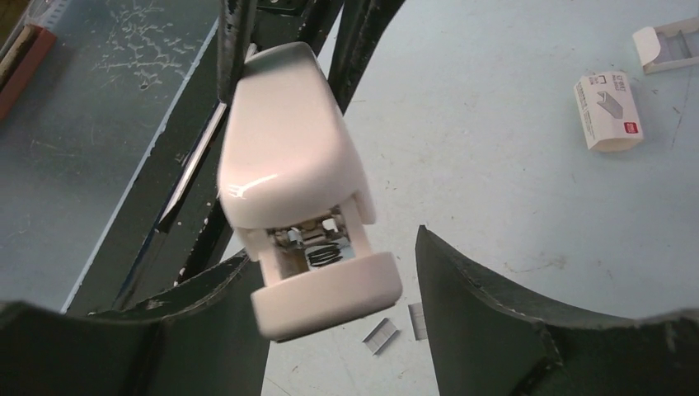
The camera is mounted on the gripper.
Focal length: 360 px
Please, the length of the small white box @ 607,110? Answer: 5.7cm
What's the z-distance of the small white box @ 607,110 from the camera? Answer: 24.4cm
